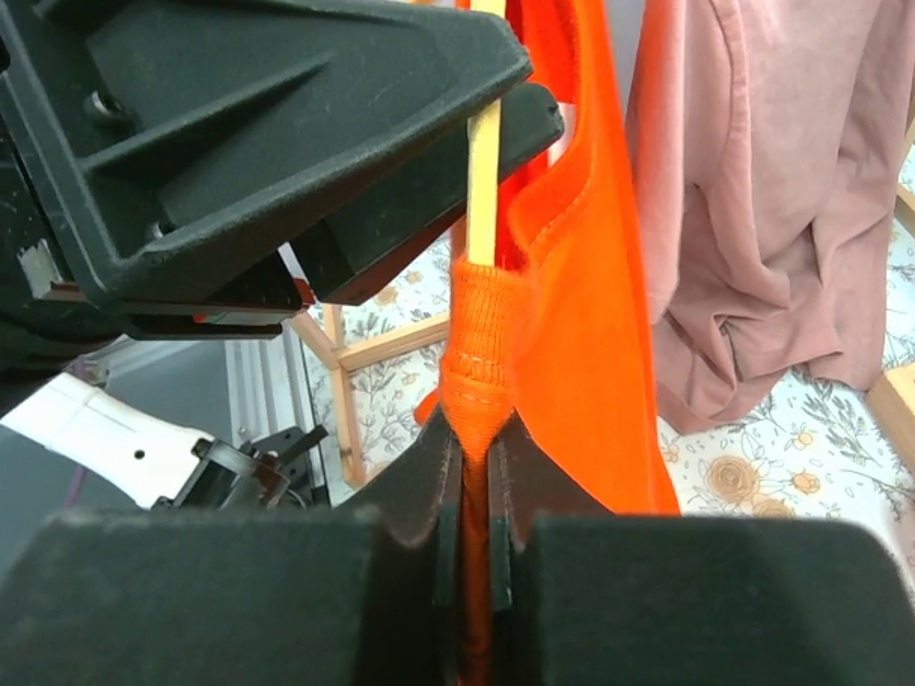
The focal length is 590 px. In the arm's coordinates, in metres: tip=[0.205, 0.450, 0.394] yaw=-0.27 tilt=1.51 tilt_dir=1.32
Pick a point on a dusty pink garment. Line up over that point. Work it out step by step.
Dusty pink garment: at (772, 83)
Spot straight below the gripper: (586, 644)
Error right in the image ≈ 0.170 m
Error up in the image ≈ 0.293 m
Image right, in the arm's axes = (cos(yaw), sin(yaw)) = (cos(-0.27), sin(-0.27)) = (0.964, -0.267)
Image up, in the arm's axes = (-sin(yaw), cos(yaw)) = (0.267, 0.964)
Move = error right × image right + error up × image up = 0.170 × (0.964, -0.267) + 0.293 × (0.267, 0.964) = (0.242, 0.237) m
Target = tip + move = (0.205, 0.450) + (0.242, 0.237) = (0.447, 0.687) m
Distance to move = √(0.242² + 0.237²) = 0.339 m
Lined up before the move (within 0.02 m)? 0.339 ≥ 0.02, so no
